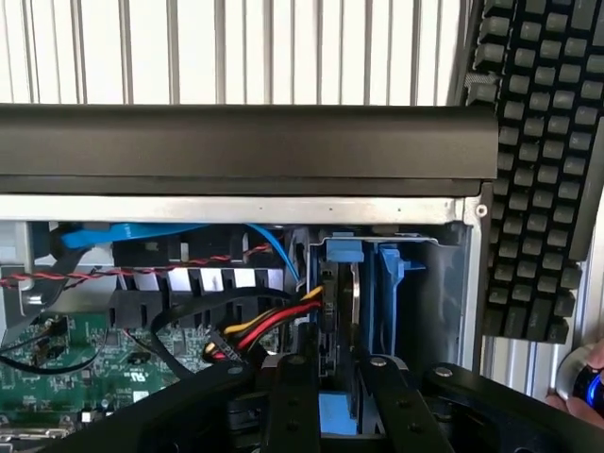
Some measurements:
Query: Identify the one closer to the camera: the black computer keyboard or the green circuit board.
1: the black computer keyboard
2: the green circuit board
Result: 1
